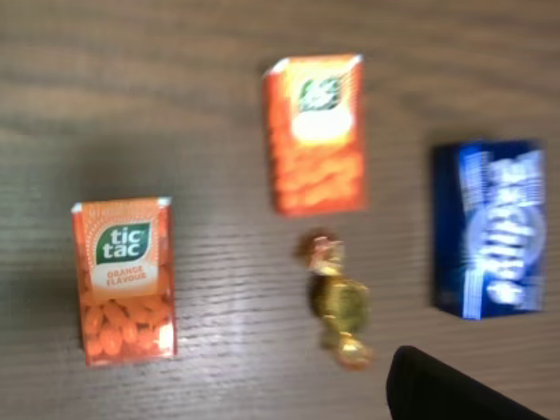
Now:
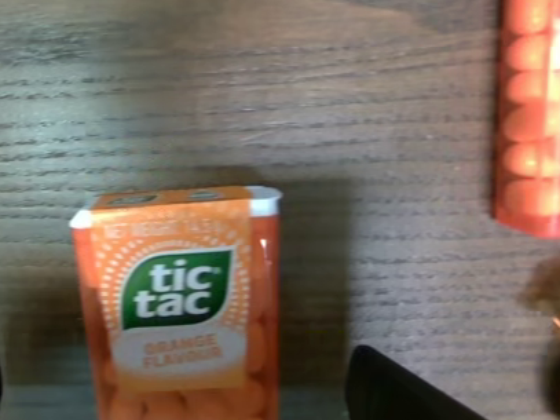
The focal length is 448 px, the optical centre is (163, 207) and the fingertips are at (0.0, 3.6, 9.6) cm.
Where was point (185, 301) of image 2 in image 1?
[127, 248]
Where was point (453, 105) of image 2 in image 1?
[251, 160]
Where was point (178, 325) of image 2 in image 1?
[124, 261]
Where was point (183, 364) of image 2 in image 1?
[127, 282]
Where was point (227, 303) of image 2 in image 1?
[148, 249]
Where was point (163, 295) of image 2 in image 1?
[116, 246]
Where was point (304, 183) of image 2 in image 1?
[181, 197]
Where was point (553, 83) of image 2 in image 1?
[286, 150]
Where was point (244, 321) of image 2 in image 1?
[156, 259]
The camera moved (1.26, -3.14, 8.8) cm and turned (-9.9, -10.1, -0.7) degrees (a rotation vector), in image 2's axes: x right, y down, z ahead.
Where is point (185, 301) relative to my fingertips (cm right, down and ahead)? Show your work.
Match in image 1: (127, 248)
Lens distortion: small
Without the rotation = (127, 248) rotated by (9.9, 10.1, 0.7) degrees = (206, 170)
Disparity in y = 170 - 301 = -131 px
Pixels from centre = 170 - 207 = -37 px
Depth = (focal length · move down - pixels from centre · move ahead) / disparity = (448 · (-3.14) - (-37) · 8.8) / (-131) = (-1406.72 - (-325.6)) / (-131) = -1081.12 / (-131) = 8.3 cm
Right of the camera = (x - centre x) · depth / focal length = (185 - 163) · 8.3 / 448 = 0.4 cm
Down from the camera = (y - centre y) · depth / focal length = (301 - 207) · 8.3 / 448 = 1.7 cm
From the fingertips = (right, down, depth) - fingertips = (0.4, 1.7, 8.3) - (0.0, 3.6, 9.6) = (0.4, -1.9, -1.3) cm
Is that point where the fingertips would close? no
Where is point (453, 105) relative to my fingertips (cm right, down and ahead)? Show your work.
Match in image 1: (251, 160)
Lens distortion: small
Without the rotation = (251, 160) rotated by (9.9, 10.1, 0.7) degrees = (343, 76)
Disparity in x = 343 - 453 = -110 px
Pixels from centre = 343 - 163 = 180 px
Depth = (focal length · move right - pixels from centre · move ahead) / disparity = (448 · 1.26 - 180 · 8.8) / (-110) = (564.48 - 1584) / (-110) = -1019.52 / (-110) = 9.3 cm
Right of the camera = (x - centre x) · depth / focal length = (453 - 163) · 9.3 / 448 = 6.0 cm
Down from the camera = (y - centre y) · depth / focal length = (105 - 207) · 9.3 / 448 = -2.1 cm
From the fingertips = (right, down, depth) - fingertips = (6.0, -2.1, 9.3) - (0.0, 3.6, 9.6) = (6.0, -5.7, -0.3) cm
Is that point where the fingertips would close? no
